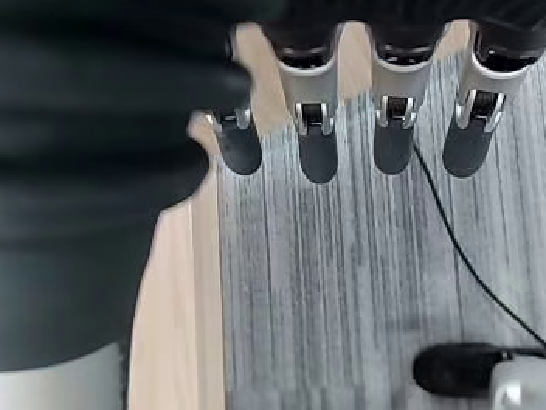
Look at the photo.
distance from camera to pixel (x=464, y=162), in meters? 0.177 meters.
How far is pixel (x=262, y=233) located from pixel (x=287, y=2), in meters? 0.645 meters.
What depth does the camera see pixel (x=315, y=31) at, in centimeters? 12.4 centimeters.
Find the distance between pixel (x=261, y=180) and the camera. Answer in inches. 29.0 inches.
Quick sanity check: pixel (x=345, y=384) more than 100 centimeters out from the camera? No.
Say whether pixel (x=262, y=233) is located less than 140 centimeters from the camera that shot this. Yes.
